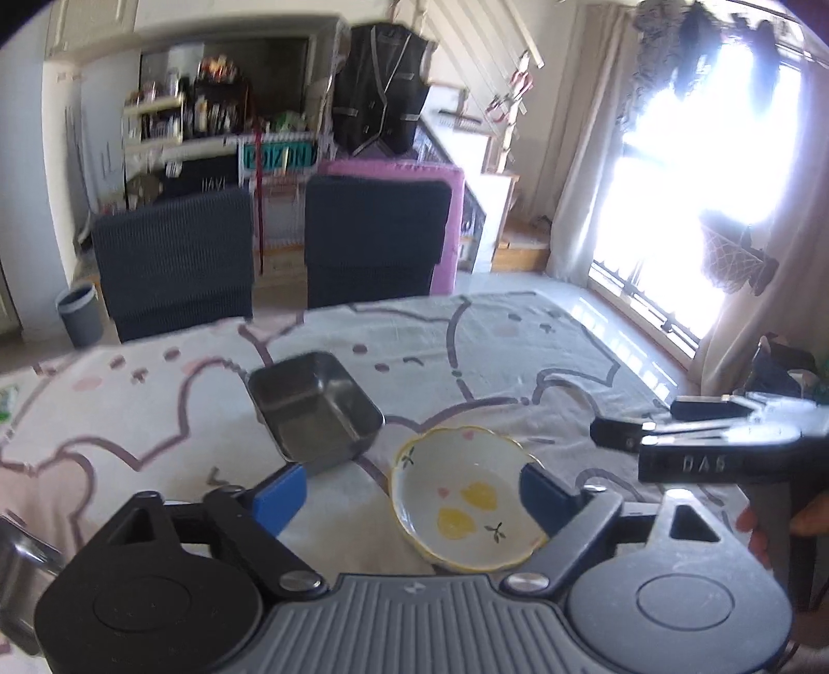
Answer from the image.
Question: Which is it in the photo: is the lemon-print bowl seen at (x=456, y=502) to the left or to the right of the square steel dish seen at (x=320, y=420)?
Answer: Right.

Question: Is the square steel dish seen at (x=320, y=420) narrow enough to fit in the gripper, which opens to 6cm?
Answer: No.

